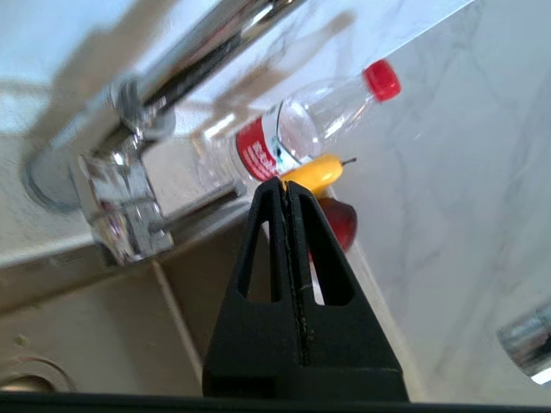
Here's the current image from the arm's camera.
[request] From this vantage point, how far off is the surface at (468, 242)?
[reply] Approximately 481 millimetres.
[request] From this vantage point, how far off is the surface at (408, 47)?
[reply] Approximately 479 millimetres.
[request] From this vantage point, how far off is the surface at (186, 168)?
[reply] Approximately 386 millimetres.
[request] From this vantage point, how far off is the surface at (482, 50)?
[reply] Approximately 440 millimetres.
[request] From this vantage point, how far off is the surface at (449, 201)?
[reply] Approximately 483 millimetres.
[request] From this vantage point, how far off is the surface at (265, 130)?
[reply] Approximately 344 millimetres.
